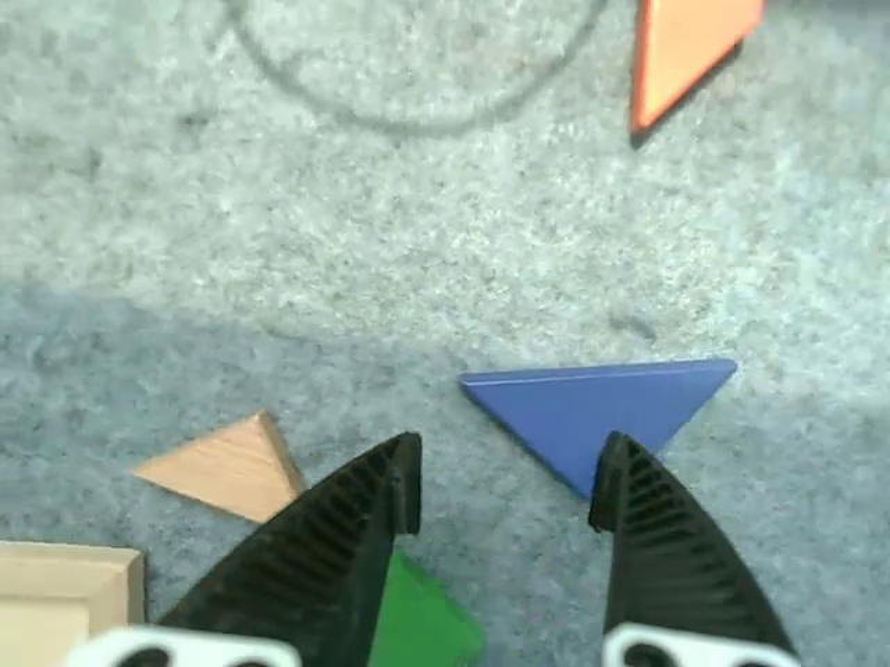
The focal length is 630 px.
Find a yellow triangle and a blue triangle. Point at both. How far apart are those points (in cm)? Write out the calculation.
Yellow triangle: pixel (237, 468), depth ≈ 14.8 cm
Blue triangle: pixel (563, 410), depth ≈ 14.8 cm
Gap in the image plane ≈ 7.8 cm
Depth gap = 14.8 - 14.8 = 0.0 cm
Total distance = sqrt(gap in the image plane^2 + depth gap^2) = sqrt(7.8^2 + 0.0^2) = 7.8 cm
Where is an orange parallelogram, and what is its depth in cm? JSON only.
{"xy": [684, 35], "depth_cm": 13.9}
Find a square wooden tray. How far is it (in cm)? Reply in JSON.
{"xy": [66, 594], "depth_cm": 15.7}
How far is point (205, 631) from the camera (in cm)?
7.6
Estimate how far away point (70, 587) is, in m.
0.16
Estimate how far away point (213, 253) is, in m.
0.15
